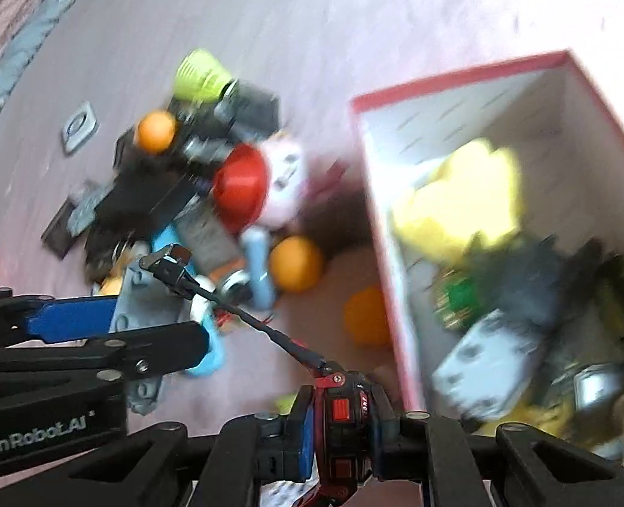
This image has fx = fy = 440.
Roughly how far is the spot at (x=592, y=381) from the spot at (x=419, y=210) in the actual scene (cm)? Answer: I'd say 15.9 cm.
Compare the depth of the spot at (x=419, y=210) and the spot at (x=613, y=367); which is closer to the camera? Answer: Pretty sure it's the spot at (x=613, y=367).
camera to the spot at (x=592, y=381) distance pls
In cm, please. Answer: Roughly 20.0 cm from the viewpoint.
